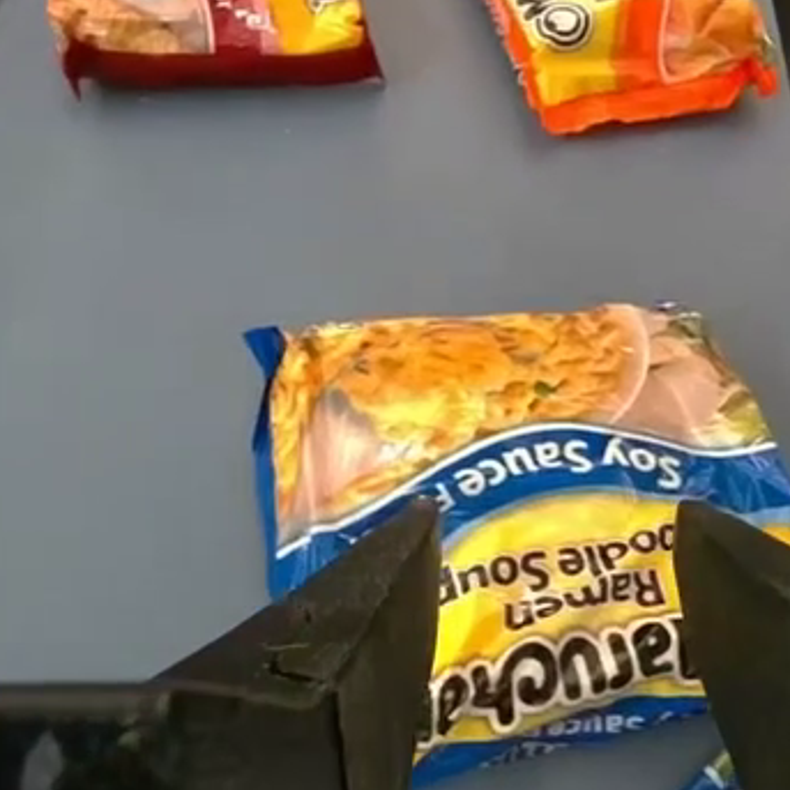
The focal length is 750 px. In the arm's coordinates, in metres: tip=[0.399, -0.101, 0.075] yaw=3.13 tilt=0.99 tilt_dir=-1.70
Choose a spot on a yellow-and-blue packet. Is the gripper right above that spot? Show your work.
Yellow-and-blue packet: at (565, 420)
Going straight down, the gripper lands at: (504, 638)
Gap right in the picture ≈ 0.014 m
Gap up in the picture ≈ 0.052 m
Picture right, in the arm's axes = (cos(yaw), sin(yaw)) = (cos(3.13), sin(3.13)) = (-1.000, 0.012)
Picture up, in the arm's axes = (-sin(yaw), cos(yaw)) = (-0.012, -1.000)
Move = gap right × picture right + gap up × picture up = 0.014 × (-1.000, 0.012) + 0.052 × (-0.012, -1.000) = (-0.015, -0.052) m
Target = tip + move = (0.399, -0.101) + (-0.015, -0.052) = (0.384, -0.153) m
Length of the move = √((-0.015)² + (-0.052)²) = 0.054 m
Lined up (within 0.02 m)? 0.054 ≥ 0.02, so no
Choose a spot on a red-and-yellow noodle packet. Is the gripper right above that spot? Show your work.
Red-and-yellow noodle packet: at (636, 49)
Going straight down, the gripper lands at: (504, 638)
Gap right in the picture ≈ 0.052 m
Gap up in the picture ≈ 0.226 m
Picture right, in the arm's axes = (cos(yaw), sin(yaw)) = (cos(3.13), sin(3.13)) = (-1.000, 0.012)
Picture up, in the arm's axes = (-sin(yaw), cos(yaw)) = (-0.012, -1.000)
Move = gap right × picture right + gap up × picture up = 0.052 × (-1.000, 0.012) + 0.226 × (-0.012, -1.000) = (-0.055, -0.225) m
Target = tip + move = (0.399, -0.101) + (-0.055, -0.225) = (0.344, -0.326) m
Length of the move = √((-0.055)² + (-0.225)²) = 0.232 m
Lined up (within 0.02 m)? 0.232 ≥ 0.02, so no
